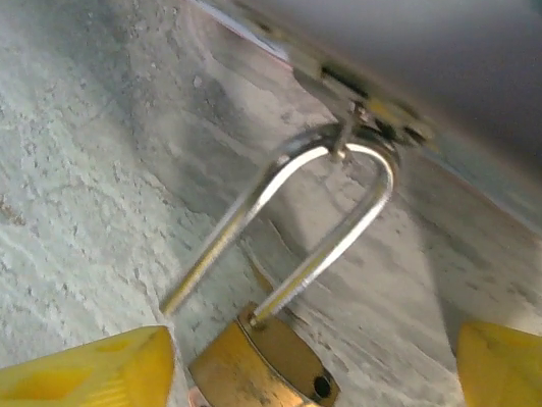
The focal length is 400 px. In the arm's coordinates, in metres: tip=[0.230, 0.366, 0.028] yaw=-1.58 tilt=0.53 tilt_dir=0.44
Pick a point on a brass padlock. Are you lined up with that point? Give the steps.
Brass padlock: at (261, 378)
Going straight down, the gripper lands at: (325, 329)
Gap right in the picture ≈ -0.011 m
Gap up in the picture ≈ -0.007 m
Picture right, in the arm's axes = (cos(yaw), sin(yaw)) = (cos(-1.58), sin(-1.58)) = (-0.009, -1.000)
Picture up, in the arm's axes = (-sin(yaw), cos(yaw)) = (1.000, -0.009)
Move = gap right * picture right + gap up * picture up = -0.011 * (-0.009, -1.000) + (-0.007) * (1.000, -0.009) = (-0.007, 0.011) m
New position = tip + move = (0.230, 0.366) + (-0.007, 0.011) = (0.223, 0.377) m
Length of the move = sqrt((-0.007)^2 + 0.011^2) = 0.013 m
Lined up (within 0.02 m)? 0.013 < 0.02, so yes
